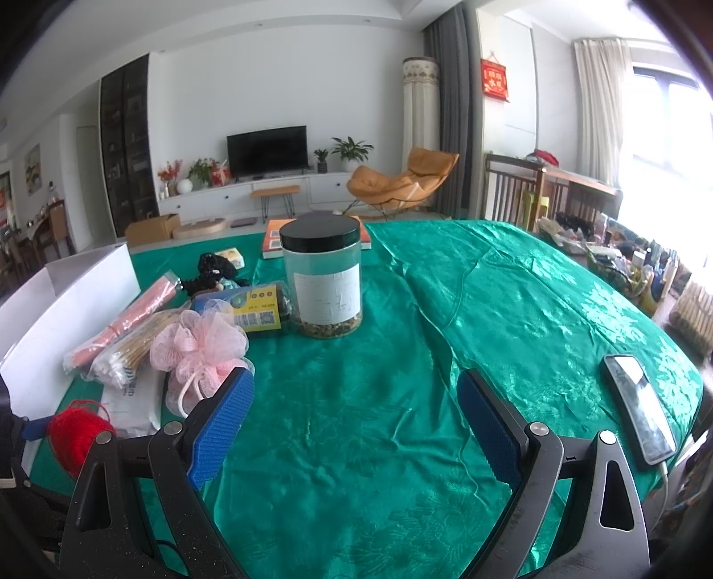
1. Distance to the spot at pixel (x=567, y=160) exceeds distance to the black lid @ (x=320, y=234) by how much?
6.1 feet
2. What's the depth of the yellow-labelled pack @ (x=256, y=313) in this frame?
0.9 feet
3. What's the camera's distance to the spot at pixel (x=303, y=96)?
7.5 feet
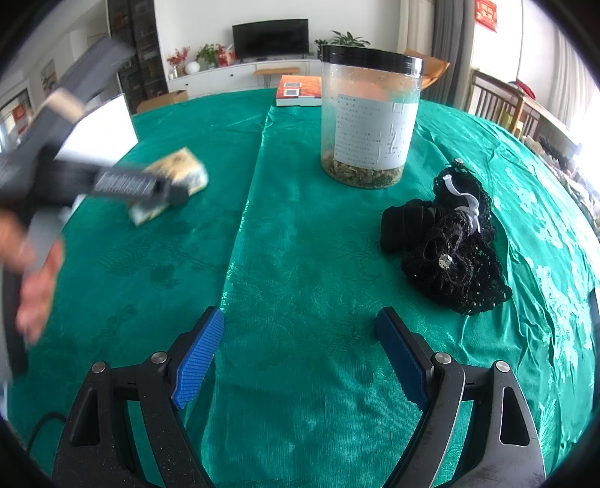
4. Distance to the spot at pixel (x=281, y=67) exceeds distance to the jar @ (x=369, y=120) by how much?
6.0 feet
5. What's the depth of the spot at pixel (x=444, y=145) in this frame?
0.8 feet
6. What's the camera's distance to the spot at pixel (x=194, y=220)?
0.6 feet
